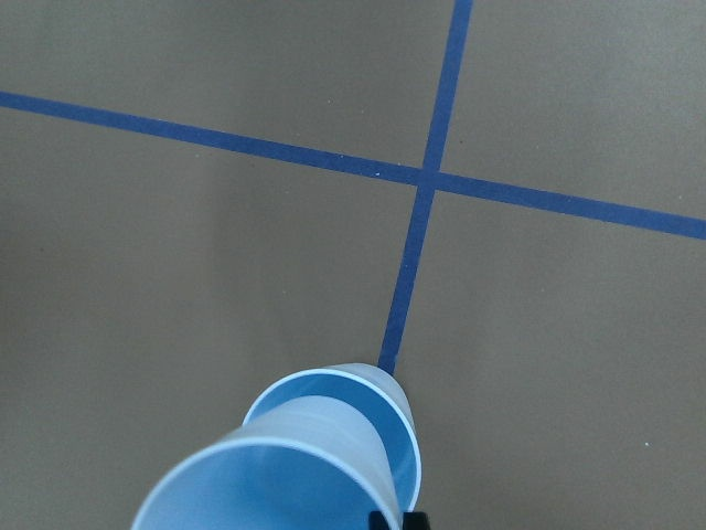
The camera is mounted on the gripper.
Which one's further back, point x=674, y=246 or point x=289, y=98? Reply in plain English. -> Comparing how far point x=674, y=246 and point x=289, y=98 are from the camera, the farther is point x=289, y=98.
Depth reading at point x=384, y=119 in cm? Reply in plain English. -> The z-distance from the camera to point x=384, y=119 is 29.0 cm.
Camera distance of point x=567, y=231 in cm? Reply in plain English. -> Measured from the camera, point x=567, y=231 is 27.0 cm away.
Say the depth of point x=477, y=336. Answer in cm. Reply in plain English. -> The camera sees point x=477, y=336 at a depth of 27.6 cm.
How far off is point x=447, y=485 from whoever took this picture in cm? Reply in plain English. -> The picture puts point x=447, y=485 at a depth of 27.6 cm.
please estimate depth for point x=481, y=274
Answer in cm. Reply in plain English. -> The estimated depth of point x=481, y=274 from the camera is 27.7 cm.
What is the Euclidean distance between point x=289, y=98 and point x=481, y=274 in cm? Reply in plain English. -> Between point x=289, y=98 and point x=481, y=274, the distance is 15.1 cm.
In the actual world, point x=447, y=485 is how far from point x=567, y=231 in cm? Reply in plain English. -> Measured point to point, point x=447, y=485 and point x=567, y=231 are 15.1 cm apart.
